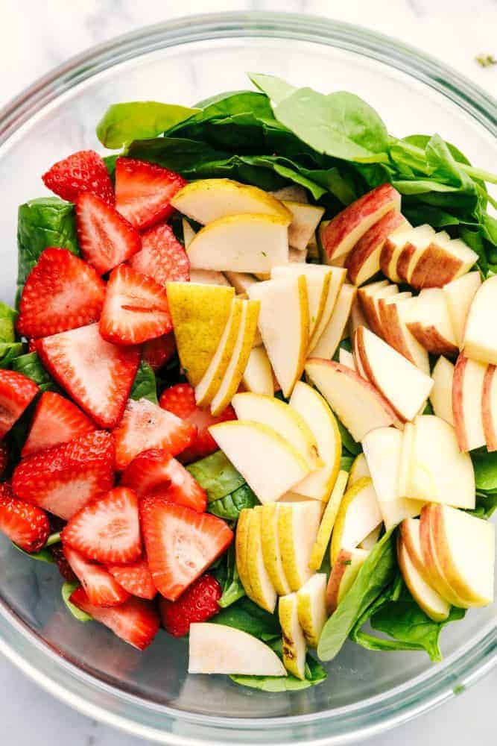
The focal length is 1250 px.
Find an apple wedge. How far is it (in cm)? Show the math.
Pixel: (229, 652)
Edges: (188, 641), (284, 667)
Span in pixels = √((284 - 188)² + (667 - 641)²) = 99 px
Actual span ≈ 4.1 cm
Distance = focal length · actual span / span in pixels = 1250 · 4.1 / 99 = 51.8 cm
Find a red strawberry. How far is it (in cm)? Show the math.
Pixel: (92, 371)
Edges: (54, 334), (125, 404)
Span in pixels = √((125 - 54)² + (404 - 334)²) = 100 px
Actual span ≈ 4.2 cm
Distance = focal length · actual span / span in pixels = 1250 · 4.2 / 100 = 52.5 cm
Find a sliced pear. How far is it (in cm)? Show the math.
Pixel: (284, 327)
Edges: (279, 280), (290, 394)
Span in pixels = √((290 - 279)² + (394 - 280)²) = 115 px
Actual span ≈ 4.8 cm
Distance = focal length · actual span / span in pixels = 1250 · 4.8 / 115 = 52.2 cm
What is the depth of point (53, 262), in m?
0.53
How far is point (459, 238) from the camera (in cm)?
53.6
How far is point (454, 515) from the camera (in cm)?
50.4
